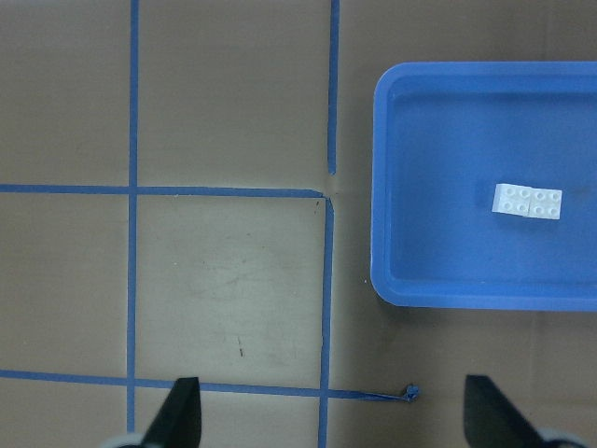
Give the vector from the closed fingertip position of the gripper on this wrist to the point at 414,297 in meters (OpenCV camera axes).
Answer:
(0.114, 0.022, 0.319)

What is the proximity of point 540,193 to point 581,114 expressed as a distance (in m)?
0.105

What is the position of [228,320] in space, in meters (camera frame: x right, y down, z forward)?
(-0.089, 0.115, 0.526)

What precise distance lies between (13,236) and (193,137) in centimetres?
26.2

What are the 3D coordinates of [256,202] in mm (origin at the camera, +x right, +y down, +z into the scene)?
(-54, -28, 517)

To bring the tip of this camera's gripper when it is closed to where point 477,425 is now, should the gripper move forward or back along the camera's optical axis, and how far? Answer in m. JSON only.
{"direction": "back", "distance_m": 0.025}

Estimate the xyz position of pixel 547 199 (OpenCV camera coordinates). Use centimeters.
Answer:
(27.0, -2.9, 47.4)

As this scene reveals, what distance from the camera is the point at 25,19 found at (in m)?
0.530

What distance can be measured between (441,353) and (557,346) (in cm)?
13.1

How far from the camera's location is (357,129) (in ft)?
1.655

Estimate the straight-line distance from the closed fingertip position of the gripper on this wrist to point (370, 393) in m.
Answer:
0.390

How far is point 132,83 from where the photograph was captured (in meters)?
0.523

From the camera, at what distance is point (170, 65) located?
1.700 feet

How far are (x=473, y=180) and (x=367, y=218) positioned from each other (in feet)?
0.418

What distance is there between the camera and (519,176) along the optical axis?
0.492 m

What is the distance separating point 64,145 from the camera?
53.3 cm

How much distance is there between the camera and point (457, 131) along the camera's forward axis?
19.51 inches

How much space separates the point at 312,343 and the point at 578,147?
0.379m

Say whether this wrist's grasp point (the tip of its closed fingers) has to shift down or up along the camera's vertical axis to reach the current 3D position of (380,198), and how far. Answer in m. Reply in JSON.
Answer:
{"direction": "up", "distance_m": 0.088}

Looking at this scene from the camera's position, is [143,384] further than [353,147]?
Yes

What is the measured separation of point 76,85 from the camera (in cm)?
52.8

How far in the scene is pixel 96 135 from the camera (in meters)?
0.529

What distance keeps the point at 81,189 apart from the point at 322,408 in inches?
15.63
